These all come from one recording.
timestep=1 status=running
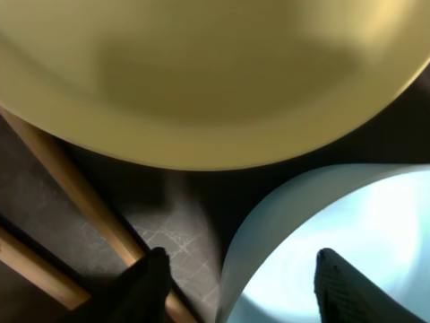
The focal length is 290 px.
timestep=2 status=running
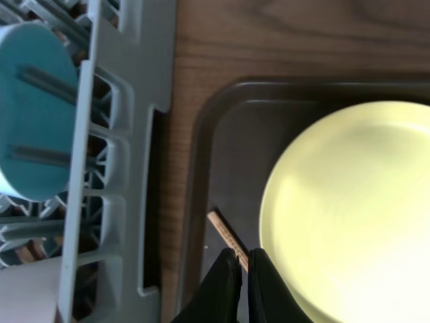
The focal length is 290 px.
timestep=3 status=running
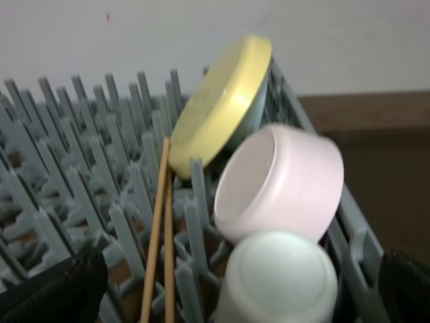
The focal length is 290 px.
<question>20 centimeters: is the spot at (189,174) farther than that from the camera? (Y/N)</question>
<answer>Y.</answer>
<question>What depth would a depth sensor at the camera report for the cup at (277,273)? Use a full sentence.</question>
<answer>From the look of it, the cup at (277,273) is 14.6 centimeters from the camera.</answer>
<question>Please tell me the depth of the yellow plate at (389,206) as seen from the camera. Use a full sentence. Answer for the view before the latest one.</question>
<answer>Looking through the camera, the yellow plate at (389,206) is about 19.7 centimeters away.</answer>
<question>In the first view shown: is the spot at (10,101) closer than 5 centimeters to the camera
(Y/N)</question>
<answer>N.</answer>
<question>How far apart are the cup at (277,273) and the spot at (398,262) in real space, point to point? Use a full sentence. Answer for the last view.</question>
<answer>The cup at (277,273) and the spot at (398,262) sit about 7.4 centimeters from each other.</answer>
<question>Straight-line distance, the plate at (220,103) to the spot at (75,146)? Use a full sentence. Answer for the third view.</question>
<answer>The Euclidean distance from the plate at (220,103) to the spot at (75,146) measures 21.3 centimeters.</answer>
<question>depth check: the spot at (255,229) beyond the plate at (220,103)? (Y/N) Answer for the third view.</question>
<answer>N.</answer>
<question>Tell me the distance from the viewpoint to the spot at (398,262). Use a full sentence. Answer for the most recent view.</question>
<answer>From the look of it, the spot at (398,262) is 8.0 centimeters from the camera.</answer>
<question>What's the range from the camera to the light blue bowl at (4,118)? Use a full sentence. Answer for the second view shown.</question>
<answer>The z-distance from the camera to the light blue bowl at (4,118) is 16.8 centimeters.</answer>
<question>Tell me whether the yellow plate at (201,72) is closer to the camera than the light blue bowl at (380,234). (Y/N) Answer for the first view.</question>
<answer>Y.</answer>
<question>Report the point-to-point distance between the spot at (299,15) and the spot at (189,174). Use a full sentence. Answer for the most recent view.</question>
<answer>The real-world distance between the spot at (299,15) and the spot at (189,174) is approximately 38.9 centimeters.</answer>
